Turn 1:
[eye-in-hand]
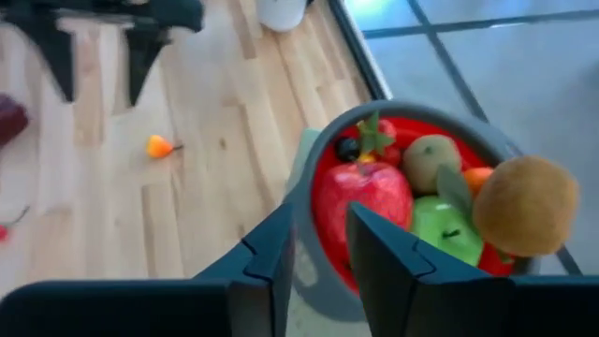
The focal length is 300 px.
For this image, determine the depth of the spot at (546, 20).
2.147 m.
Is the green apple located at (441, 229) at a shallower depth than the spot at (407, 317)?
No.
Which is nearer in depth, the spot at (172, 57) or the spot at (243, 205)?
The spot at (243, 205).
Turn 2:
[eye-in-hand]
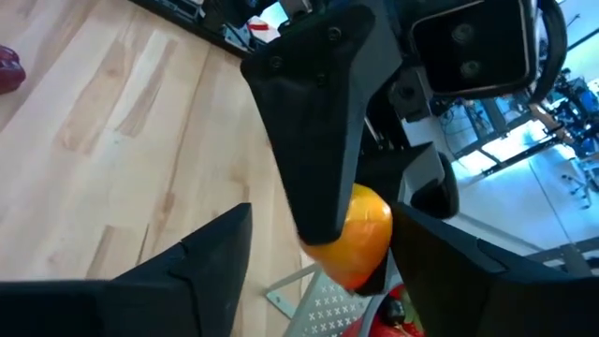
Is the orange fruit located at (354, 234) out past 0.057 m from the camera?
Yes.
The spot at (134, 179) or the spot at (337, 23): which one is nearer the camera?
The spot at (337, 23).
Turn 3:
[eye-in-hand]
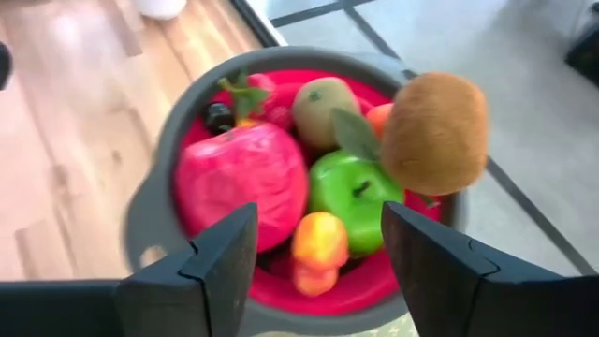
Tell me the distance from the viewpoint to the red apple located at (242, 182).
0.154 m.
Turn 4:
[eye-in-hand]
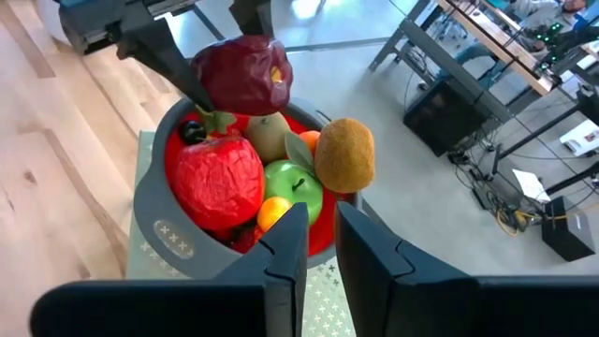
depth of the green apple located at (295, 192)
0.292 m.
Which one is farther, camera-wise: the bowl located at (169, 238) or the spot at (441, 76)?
The spot at (441, 76).
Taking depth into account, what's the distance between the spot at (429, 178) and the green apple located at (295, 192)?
2.289 m.
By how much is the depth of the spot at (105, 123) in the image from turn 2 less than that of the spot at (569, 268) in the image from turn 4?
2.011 m.
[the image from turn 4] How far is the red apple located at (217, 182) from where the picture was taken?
0.225 m.
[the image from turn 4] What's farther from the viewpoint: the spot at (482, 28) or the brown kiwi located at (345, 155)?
The spot at (482, 28).
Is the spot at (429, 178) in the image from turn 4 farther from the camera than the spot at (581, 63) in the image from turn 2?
No.
